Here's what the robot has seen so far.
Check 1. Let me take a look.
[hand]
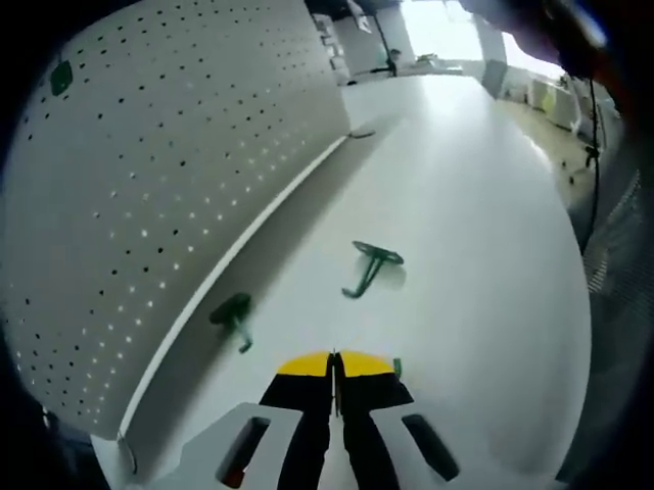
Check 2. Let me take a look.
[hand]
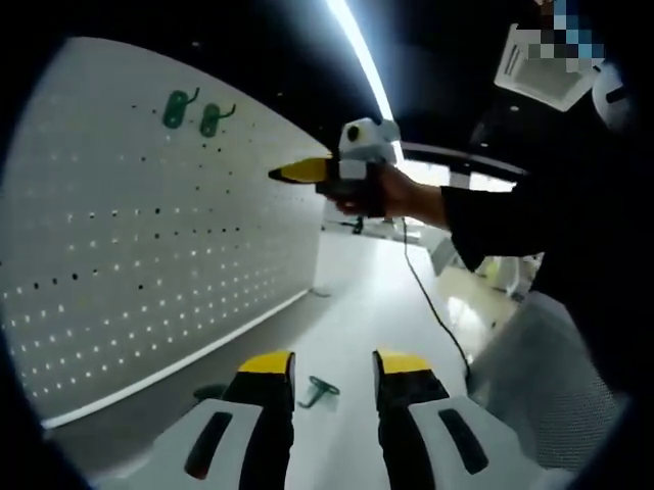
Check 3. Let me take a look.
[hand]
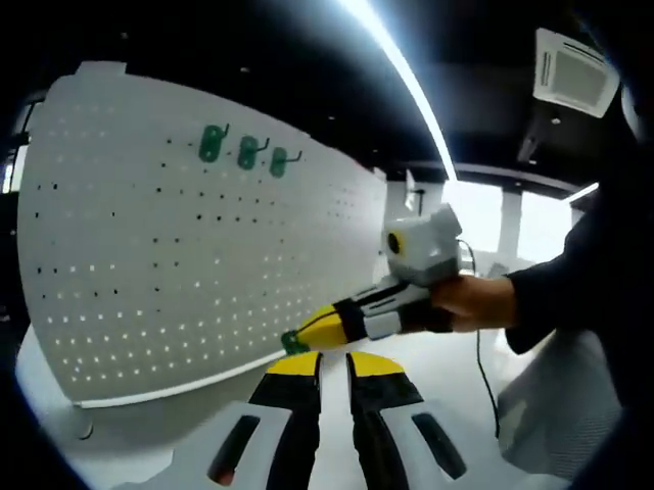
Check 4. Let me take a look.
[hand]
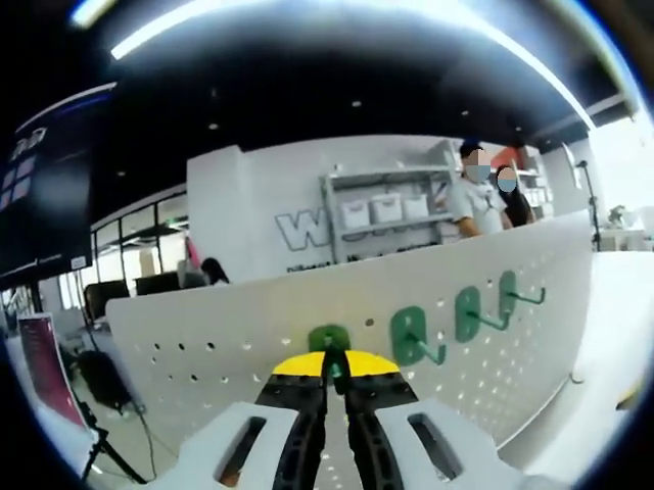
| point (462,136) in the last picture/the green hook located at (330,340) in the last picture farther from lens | Point (462,136) in the last picture |
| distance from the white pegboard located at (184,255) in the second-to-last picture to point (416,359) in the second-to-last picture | 43 cm |
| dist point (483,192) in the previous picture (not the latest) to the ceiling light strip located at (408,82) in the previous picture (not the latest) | 360 cm |
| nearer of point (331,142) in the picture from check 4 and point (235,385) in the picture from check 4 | Point (235,385) in the picture from check 4 |
